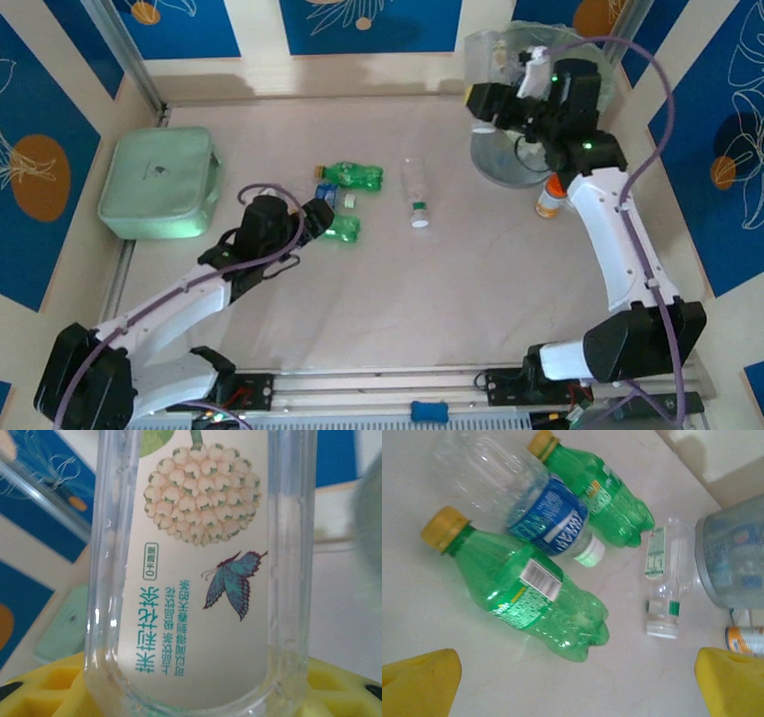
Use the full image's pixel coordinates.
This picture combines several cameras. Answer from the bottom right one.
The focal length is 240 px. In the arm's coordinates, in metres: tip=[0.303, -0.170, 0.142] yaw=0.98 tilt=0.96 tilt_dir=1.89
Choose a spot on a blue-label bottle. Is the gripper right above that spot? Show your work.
Blue-label bottle: at (543, 513)
Where the gripper would land: (474, 649)
Error right in the picture ≈ 0.025 m
Error up in the picture ≈ 0.102 m
Picture right, in the arm's axes = (cos(yaw), sin(yaw)) = (cos(0.98), sin(0.98)) = (0.557, 0.830)
Picture up, in the arm's axes = (-sin(yaw), cos(yaw)) = (-0.830, 0.557)
Move = error right * picture right + error up * picture up = 0.025 * (0.557, 0.830) + 0.102 * (-0.830, 0.557) = (-0.071, 0.078) m
New position = tip + move = (0.303, -0.170) + (-0.071, 0.078) = (0.232, -0.092) m
Distance to move = sqrt((-0.071)^2 + 0.078^2) = 0.105 m
Lined up (within 0.02 m)? 0.105 >= 0.02, so no
